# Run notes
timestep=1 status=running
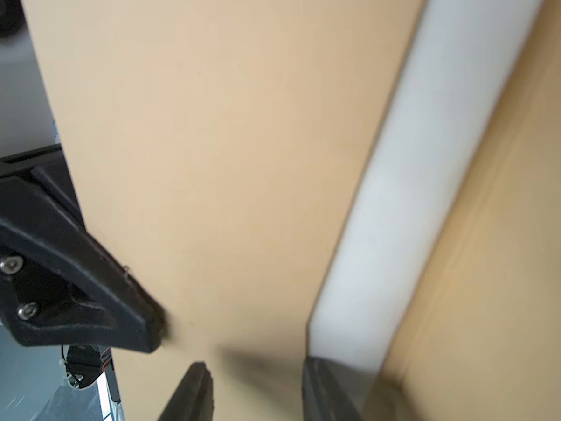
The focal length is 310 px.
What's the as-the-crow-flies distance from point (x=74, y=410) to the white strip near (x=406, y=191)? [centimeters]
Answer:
52.1
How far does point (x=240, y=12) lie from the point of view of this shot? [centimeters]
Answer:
4.7
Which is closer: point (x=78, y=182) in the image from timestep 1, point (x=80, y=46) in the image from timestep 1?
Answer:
point (x=80, y=46) in the image from timestep 1
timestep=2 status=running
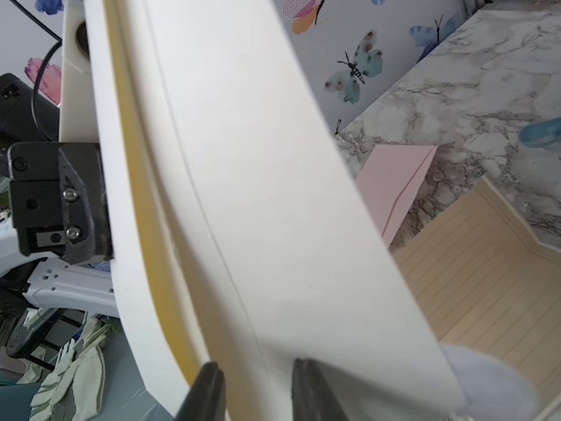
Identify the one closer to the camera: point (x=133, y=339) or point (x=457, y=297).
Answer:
point (x=133, y=339)
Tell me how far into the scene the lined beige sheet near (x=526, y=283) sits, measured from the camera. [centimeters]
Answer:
36.0
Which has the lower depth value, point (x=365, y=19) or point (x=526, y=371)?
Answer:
point (x=526, y=371)
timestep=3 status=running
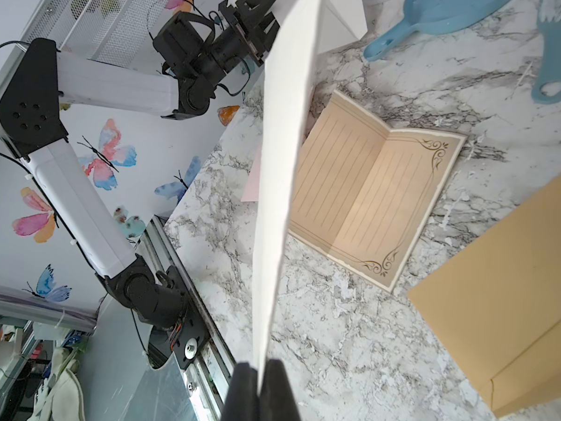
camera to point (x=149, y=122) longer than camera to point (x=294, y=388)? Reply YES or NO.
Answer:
YES
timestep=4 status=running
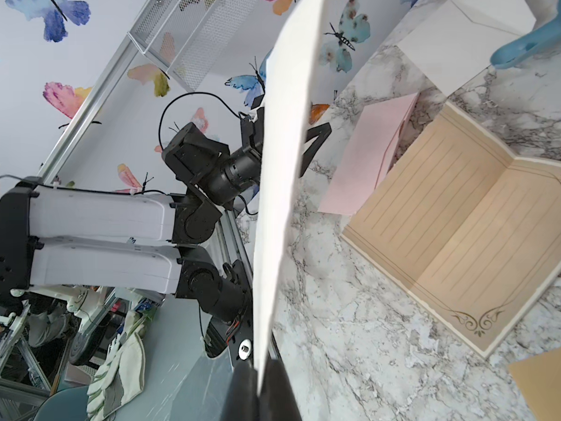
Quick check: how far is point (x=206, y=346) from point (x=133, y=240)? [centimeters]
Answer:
25.5
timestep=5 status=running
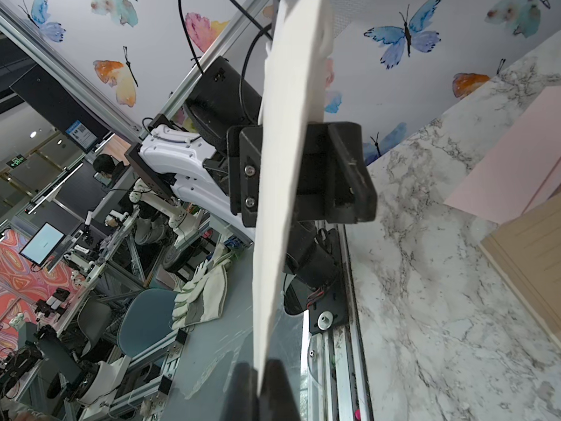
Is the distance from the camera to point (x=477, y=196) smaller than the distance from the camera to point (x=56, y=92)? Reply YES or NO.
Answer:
YES
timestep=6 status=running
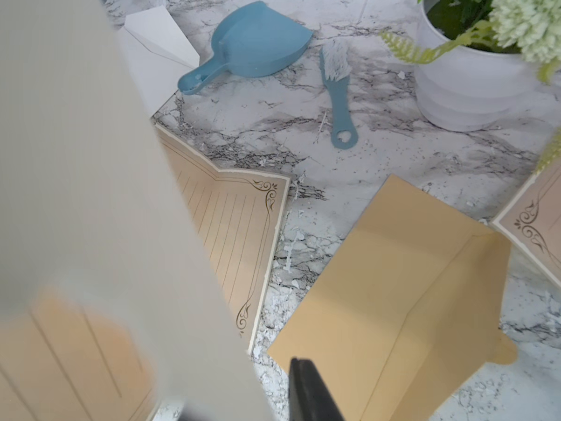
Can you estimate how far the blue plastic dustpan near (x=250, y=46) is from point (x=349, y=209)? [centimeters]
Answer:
27.9
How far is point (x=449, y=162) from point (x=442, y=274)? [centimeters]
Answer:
11.7
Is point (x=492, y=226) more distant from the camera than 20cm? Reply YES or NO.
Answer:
YES
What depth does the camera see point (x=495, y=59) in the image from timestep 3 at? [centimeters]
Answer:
39.4
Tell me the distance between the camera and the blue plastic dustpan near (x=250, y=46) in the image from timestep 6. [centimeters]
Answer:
46.0
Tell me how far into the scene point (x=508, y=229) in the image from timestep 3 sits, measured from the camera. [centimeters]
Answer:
31.8
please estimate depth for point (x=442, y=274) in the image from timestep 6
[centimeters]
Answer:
31.2
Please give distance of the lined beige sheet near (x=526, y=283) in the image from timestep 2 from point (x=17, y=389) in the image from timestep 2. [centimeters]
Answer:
155.1
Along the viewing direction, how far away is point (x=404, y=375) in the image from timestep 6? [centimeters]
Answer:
28.4
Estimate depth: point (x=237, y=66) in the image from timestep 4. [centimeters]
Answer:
70.0
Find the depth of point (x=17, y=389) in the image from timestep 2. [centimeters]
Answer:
109.4
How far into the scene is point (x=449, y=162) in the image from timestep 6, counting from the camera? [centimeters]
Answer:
35.6
